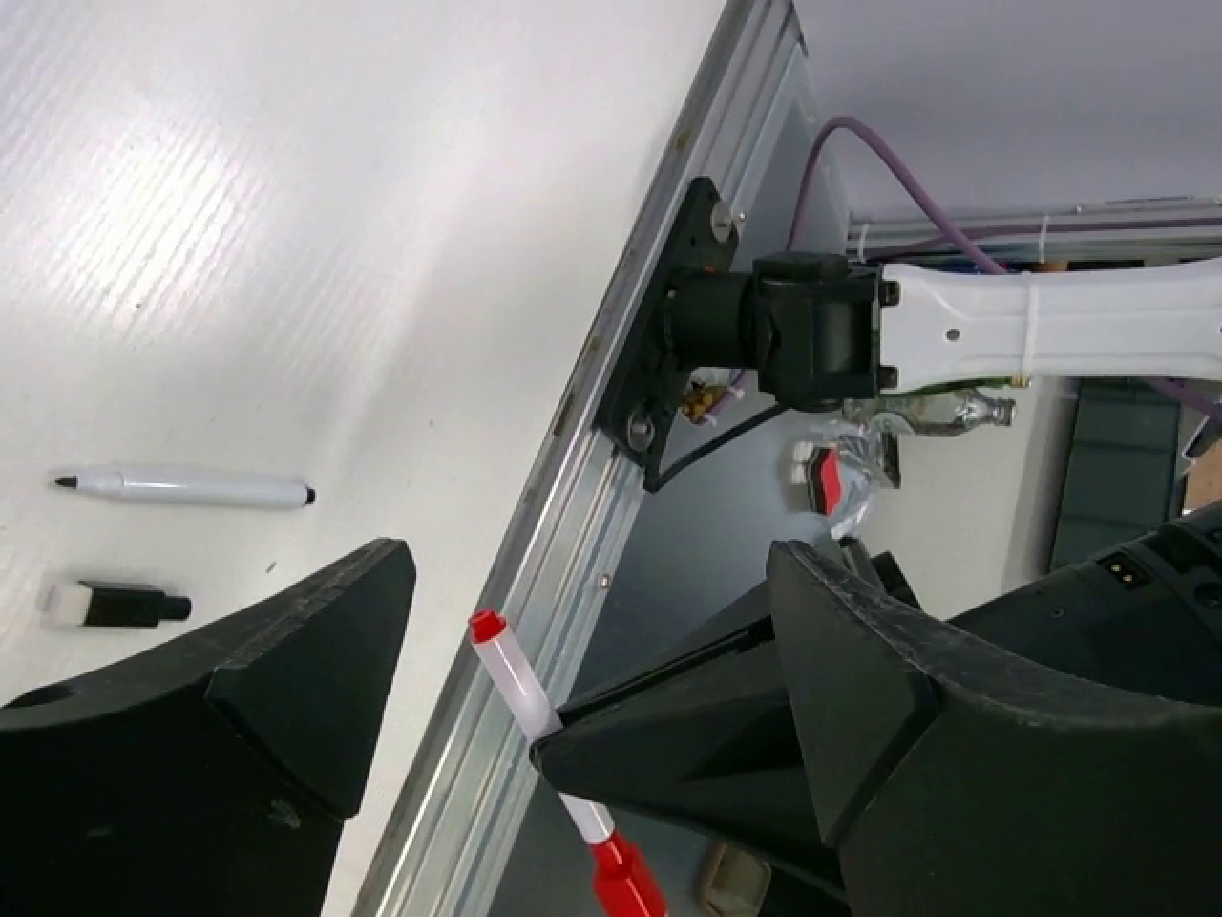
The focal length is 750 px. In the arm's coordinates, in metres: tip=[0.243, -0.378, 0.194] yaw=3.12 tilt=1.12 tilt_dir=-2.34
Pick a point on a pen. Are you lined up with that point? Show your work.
Pen: pixel (134, 482)
Going straight down, the gripper lands at: (172, 467)
Gap right in the image ≈ -0.012 m
Gap up in the image ≈ -0.003 m
Image right, in the arm's axes = (cos(yaw), sin(yaw)) = (cos(3.12), sin(3.12)) = (-1.000, 0.022)
Image up, in the arm's axes = (-sin(yaw), cos(yaw)) = (-0.022, -1.000)
Move = gap right * image right + gap up * image up = -0.012 * (-1.000, 0.022) + (-0.003) * (-0.022, -1.000) = (0.012, 0.003) m
Goal = tip + move = (0.243, -0.378) + (0.012, 0.003) = (0.255, -0.375) m
Distance to move = sqrt(0.012^2 + 0.003^2) = 0.012 m
Lined up (within 0.02 m)? 0.012 < 0.02, so yes
